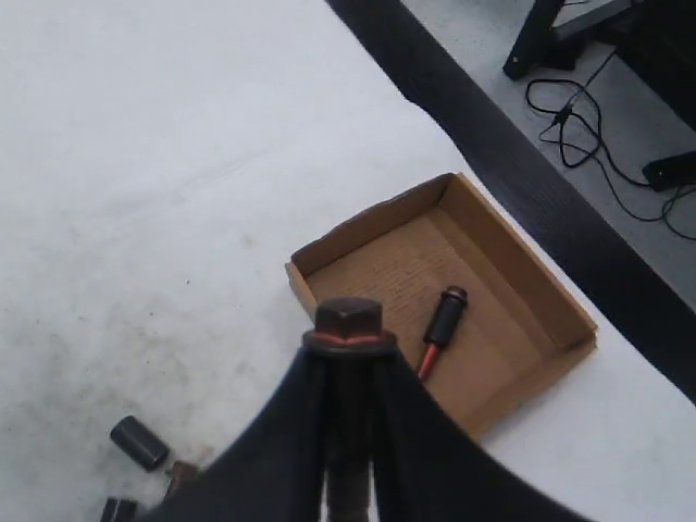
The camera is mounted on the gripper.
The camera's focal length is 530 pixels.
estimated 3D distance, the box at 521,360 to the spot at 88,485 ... 298 millimetres.
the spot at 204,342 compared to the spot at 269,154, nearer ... The spot at 204,342.
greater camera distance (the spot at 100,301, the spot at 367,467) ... The spot at 100,301.
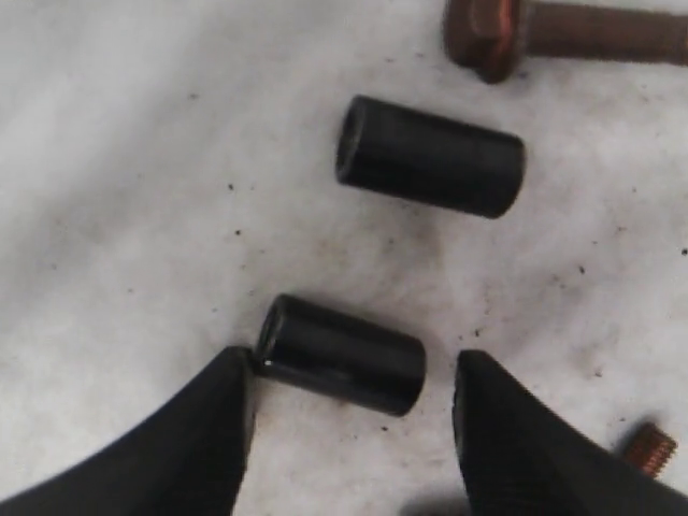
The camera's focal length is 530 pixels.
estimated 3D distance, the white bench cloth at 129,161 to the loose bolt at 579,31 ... 89 millimetres.
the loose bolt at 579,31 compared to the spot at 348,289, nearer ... The loose bolt at 579,31.
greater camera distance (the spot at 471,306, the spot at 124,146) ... The spot at 471,306.
